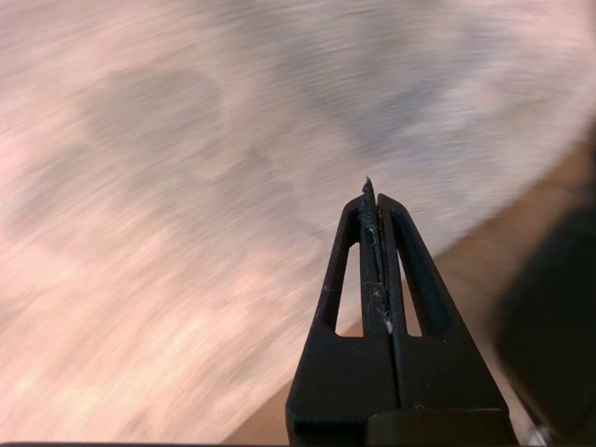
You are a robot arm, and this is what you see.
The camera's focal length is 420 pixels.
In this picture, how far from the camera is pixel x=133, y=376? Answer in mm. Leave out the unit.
359

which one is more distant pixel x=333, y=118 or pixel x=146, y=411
pixel x=146, y=411

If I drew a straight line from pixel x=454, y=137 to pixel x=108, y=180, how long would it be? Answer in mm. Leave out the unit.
247

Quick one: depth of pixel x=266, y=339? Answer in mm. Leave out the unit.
383

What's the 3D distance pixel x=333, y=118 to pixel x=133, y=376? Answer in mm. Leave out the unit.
270

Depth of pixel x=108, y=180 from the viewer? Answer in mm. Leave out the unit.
257

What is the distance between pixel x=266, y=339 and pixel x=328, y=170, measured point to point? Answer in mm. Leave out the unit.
176

